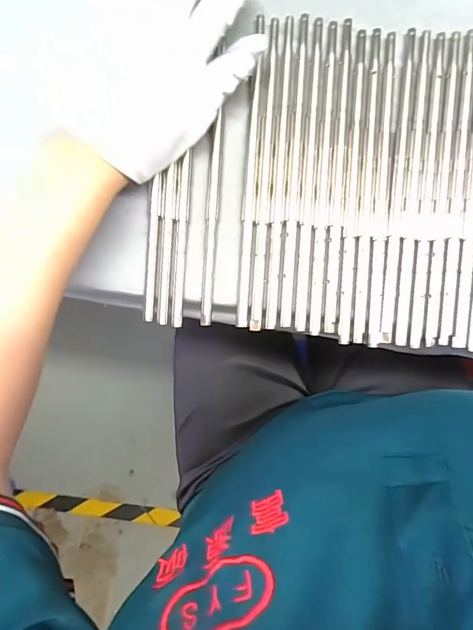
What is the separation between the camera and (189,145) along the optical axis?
282mm

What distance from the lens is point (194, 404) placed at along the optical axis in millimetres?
457

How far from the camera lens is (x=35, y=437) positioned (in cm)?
95.8

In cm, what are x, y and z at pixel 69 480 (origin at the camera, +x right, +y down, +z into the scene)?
(-39.1, 38.9, 101.0)

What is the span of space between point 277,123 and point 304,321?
0.14m

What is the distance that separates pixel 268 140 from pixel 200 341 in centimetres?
22.3

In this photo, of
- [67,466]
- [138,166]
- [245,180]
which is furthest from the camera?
[67,466]

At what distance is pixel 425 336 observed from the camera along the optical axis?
0.29m

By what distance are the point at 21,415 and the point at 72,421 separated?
2.685 ft

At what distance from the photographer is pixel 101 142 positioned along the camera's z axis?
25.4 cm

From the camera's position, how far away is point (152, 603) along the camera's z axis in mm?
182

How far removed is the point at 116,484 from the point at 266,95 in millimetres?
998

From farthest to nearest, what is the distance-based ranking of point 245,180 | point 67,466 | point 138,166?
point 67,466, point 245,180, point 138,166

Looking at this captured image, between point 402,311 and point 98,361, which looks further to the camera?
point 98,361

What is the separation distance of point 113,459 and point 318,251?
93.0 cm

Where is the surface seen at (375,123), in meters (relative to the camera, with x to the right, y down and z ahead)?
(0.094, -0.130, 0.294)

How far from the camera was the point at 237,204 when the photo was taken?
300 millimetres

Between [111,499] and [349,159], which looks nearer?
[349,159]

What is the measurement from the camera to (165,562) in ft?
0.67

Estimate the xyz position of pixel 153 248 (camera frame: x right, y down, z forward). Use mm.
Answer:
(-57, -46, 299)

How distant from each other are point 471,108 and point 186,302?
0.23 metres

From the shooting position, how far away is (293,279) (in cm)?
29.6

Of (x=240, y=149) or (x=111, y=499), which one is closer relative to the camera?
(x=240, y=149)
